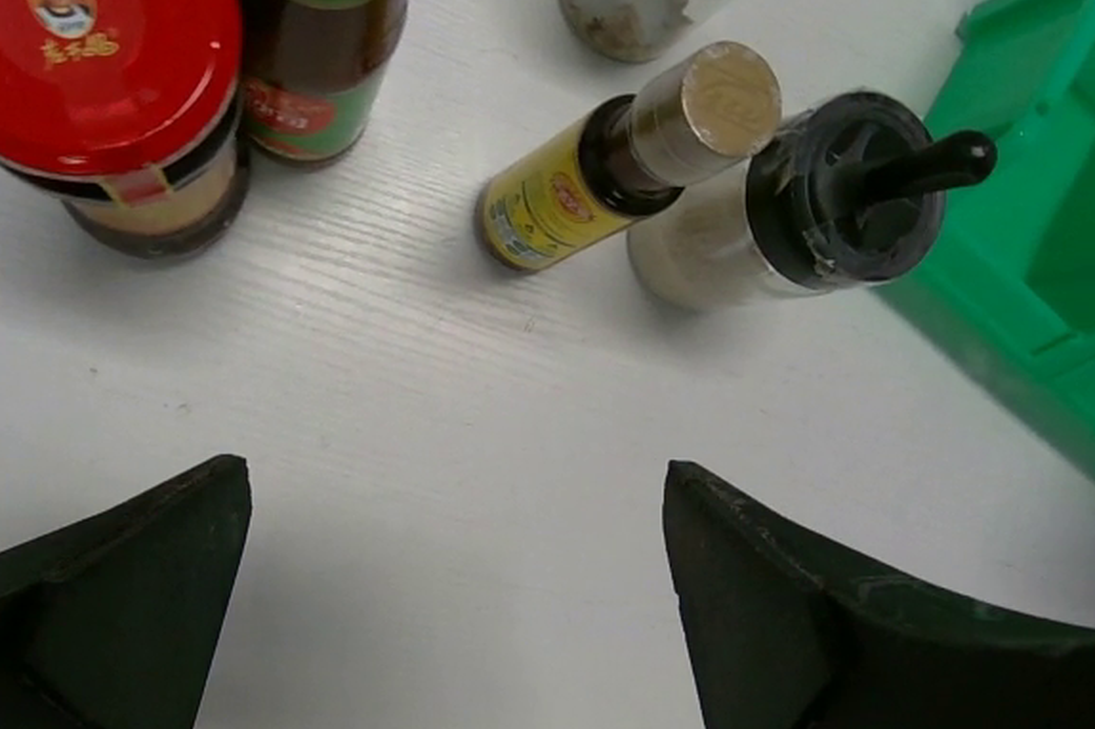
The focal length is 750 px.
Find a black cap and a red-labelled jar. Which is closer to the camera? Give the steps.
Black cap: at (844, 199), depth ~ 23.3 cm
Red-labelled jar: at (77, 46), depth ~ 15.2 cm
Comparison: 15.2 < 23.3
Closer: red-labelled jar
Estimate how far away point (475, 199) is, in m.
0.31
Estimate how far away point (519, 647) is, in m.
0.32
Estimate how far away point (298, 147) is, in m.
0.26
